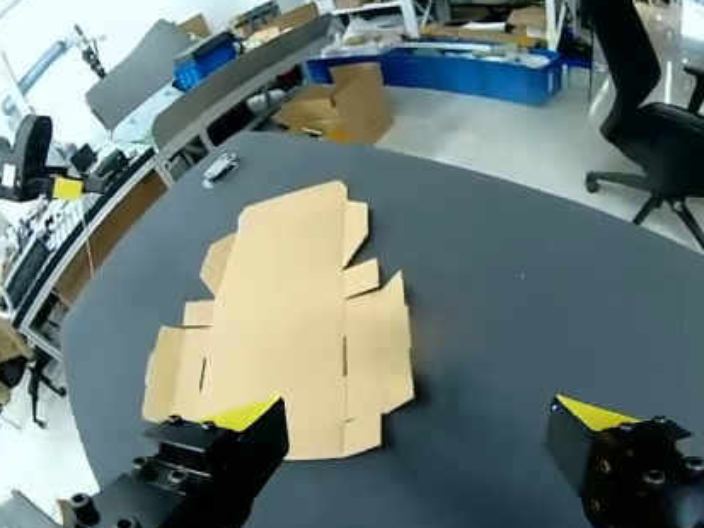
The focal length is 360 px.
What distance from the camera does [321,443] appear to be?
0.304 m

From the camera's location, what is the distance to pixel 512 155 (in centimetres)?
157.8

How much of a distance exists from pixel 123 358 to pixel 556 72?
2.417 m

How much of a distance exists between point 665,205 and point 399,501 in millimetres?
1572

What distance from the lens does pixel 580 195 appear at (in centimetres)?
129.0

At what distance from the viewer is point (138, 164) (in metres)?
1.260

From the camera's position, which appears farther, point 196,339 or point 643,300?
point 196,339

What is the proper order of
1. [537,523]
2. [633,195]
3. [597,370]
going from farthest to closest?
[633,195] > [597,370] > [537,523]

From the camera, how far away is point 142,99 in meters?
2.352

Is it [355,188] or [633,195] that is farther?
[633,195]

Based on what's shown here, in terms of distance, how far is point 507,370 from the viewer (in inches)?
11.26

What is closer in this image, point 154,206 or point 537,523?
point 537,523

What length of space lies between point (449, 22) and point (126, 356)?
2.922 meters

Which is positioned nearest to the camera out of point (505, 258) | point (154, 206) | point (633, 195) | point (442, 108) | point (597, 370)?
point (597, 370)

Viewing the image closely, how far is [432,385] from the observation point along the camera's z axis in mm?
304

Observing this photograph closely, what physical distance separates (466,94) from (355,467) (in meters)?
2.365

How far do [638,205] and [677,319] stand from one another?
51.00 inches

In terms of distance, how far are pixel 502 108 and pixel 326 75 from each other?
1.488m

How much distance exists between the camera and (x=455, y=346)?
0.319 meters

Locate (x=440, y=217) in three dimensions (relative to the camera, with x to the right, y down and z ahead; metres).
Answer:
(0.108, -0.059, 0.432)

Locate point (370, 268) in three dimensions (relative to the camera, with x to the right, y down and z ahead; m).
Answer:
(0.021, 0.005, 0.407)

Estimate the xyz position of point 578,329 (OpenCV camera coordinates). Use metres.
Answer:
(0.208, 0.061, 0.281)

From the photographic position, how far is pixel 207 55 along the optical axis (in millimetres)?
1817
